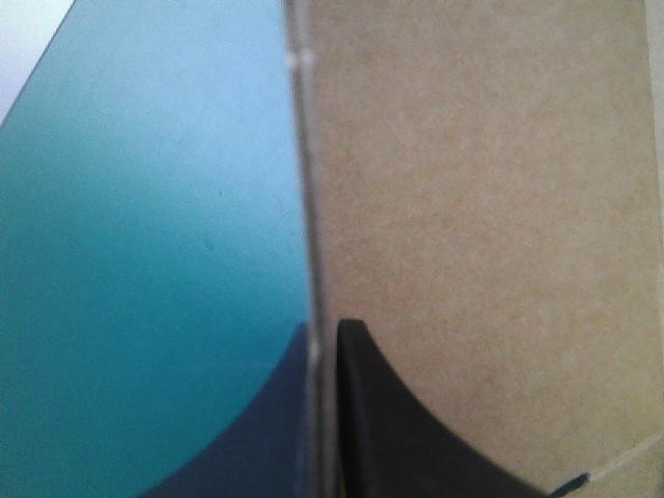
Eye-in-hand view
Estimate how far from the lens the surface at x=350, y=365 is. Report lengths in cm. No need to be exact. 9 cm
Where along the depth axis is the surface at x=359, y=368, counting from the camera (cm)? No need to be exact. 9 cm
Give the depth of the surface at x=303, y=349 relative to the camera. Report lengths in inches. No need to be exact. 4 in
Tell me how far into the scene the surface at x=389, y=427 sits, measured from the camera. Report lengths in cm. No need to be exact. 7 cm
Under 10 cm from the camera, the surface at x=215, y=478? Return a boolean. true
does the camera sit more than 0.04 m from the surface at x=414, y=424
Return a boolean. true
